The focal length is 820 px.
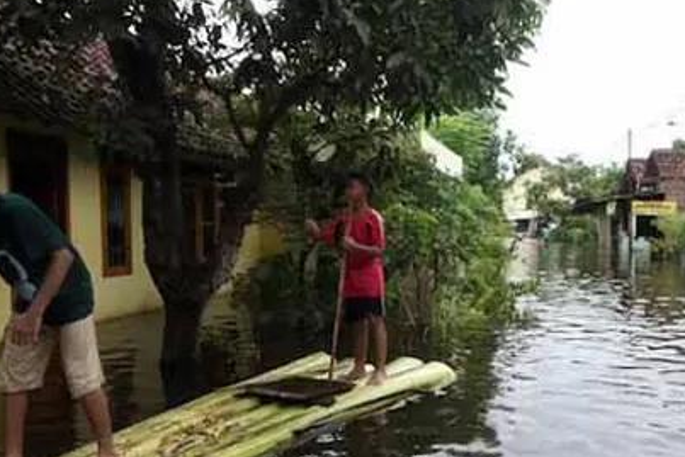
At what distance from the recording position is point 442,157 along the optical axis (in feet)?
37.5

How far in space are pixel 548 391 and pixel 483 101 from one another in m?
2.53

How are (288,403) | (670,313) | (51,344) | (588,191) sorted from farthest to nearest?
(588,191) > (670,313) > (288,403) > (51,344)

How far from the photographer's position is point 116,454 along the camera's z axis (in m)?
4.44

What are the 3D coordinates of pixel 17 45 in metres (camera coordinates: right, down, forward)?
(-3.62, -2.04, 9.07)

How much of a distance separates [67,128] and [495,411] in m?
6.90

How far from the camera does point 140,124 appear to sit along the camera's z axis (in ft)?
21.2

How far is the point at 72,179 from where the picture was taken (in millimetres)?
10984

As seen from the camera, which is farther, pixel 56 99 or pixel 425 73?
pixel 56 99

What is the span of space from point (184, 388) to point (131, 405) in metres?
0.66

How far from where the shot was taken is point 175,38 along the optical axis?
6587mm

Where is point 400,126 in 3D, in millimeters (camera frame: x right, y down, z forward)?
(584, -1036, 8397)

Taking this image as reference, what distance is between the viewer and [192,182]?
14.3m

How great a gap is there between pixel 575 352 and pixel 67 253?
255 inches

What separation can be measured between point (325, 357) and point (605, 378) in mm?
2573

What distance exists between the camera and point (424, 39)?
20.9 ft

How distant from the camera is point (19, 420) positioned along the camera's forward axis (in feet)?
13.3

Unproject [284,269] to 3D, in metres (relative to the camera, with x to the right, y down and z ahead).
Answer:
(-0.75, 0.53, 10.56)

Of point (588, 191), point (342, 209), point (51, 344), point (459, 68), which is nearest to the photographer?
point (51, 344)

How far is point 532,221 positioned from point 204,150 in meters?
46.8

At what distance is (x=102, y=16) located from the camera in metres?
5.50

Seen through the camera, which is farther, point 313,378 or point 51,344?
point 313,378

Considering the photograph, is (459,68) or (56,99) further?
(56,99)
